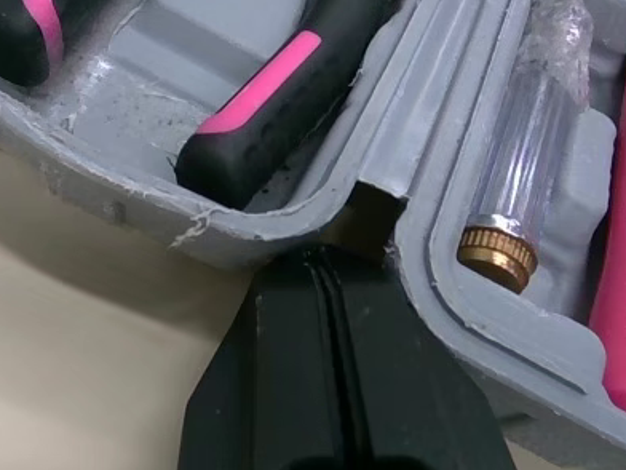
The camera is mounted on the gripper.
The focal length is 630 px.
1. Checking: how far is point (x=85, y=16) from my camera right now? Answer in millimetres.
93
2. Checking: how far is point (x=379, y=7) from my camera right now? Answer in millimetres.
105
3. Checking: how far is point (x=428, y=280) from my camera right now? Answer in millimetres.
80
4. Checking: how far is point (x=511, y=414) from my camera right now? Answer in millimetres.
84
